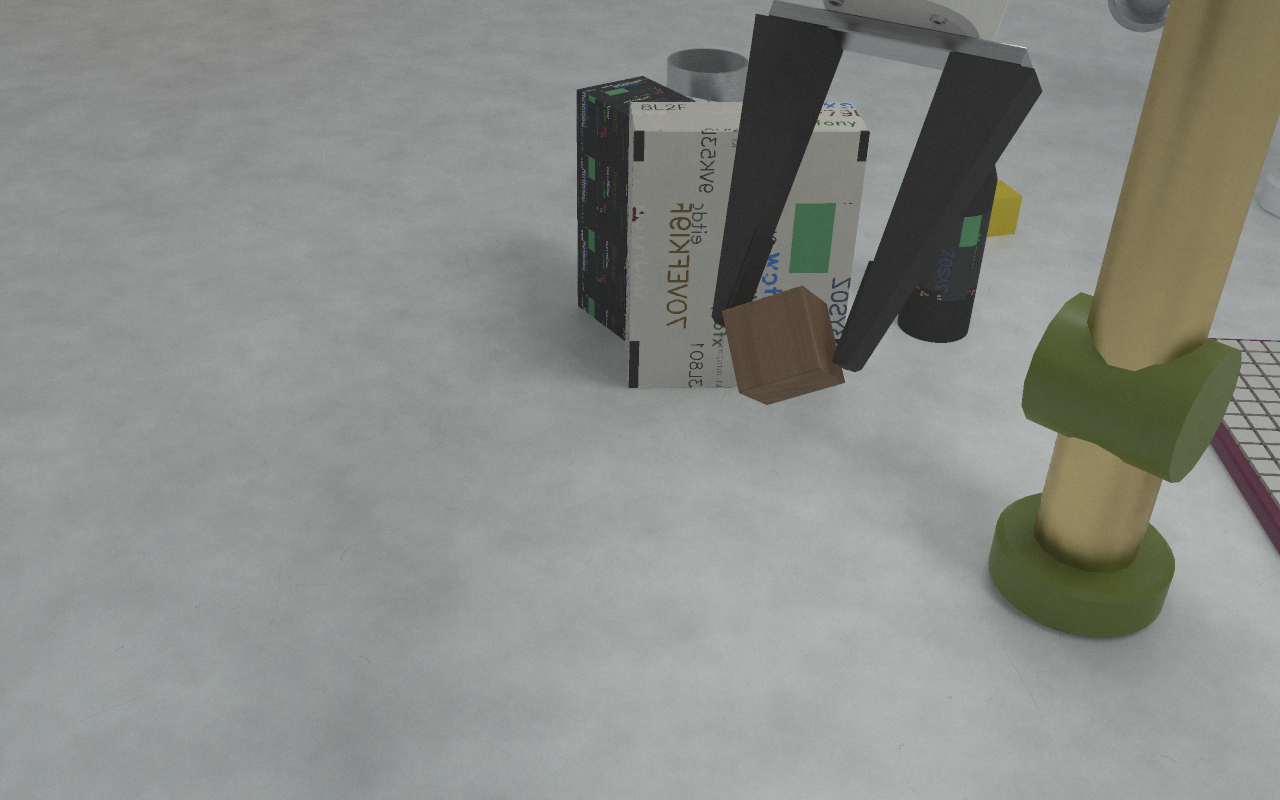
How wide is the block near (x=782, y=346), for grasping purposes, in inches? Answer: Approximately 1.3 inches.
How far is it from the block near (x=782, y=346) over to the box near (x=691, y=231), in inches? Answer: Straight line: 20.2 inches.
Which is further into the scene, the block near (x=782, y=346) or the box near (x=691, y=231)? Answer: That's the box.
